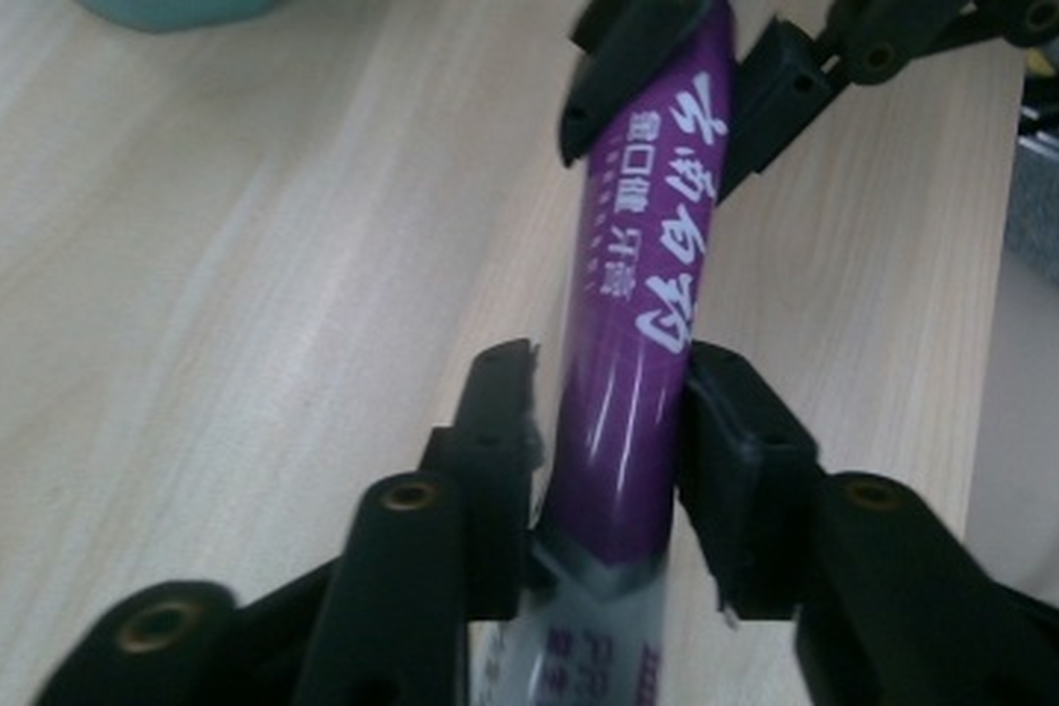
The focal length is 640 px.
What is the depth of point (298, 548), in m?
0.153
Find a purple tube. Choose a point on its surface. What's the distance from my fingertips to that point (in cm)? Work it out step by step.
Where the fingertips would meet: at (598, 395), depth ~ 11.4 cm
Purple tube: at (654, 160), depth ~ 10.3 cm
Forward = object depth - fingertip depth = 10.3 - 11.4 = -1.1 cm
Right of the fingertips ~ 0.8 cm
Down from the fingertips ~ -3.9 cm
Straight-line distance = sqrt(forward**2 + right**2 + down**2) = sqrt((-1.1)**2 + 0.8**2 + (-3.9)**2) = 4.1 cm
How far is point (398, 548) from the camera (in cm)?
6.2
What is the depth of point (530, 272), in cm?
18.4
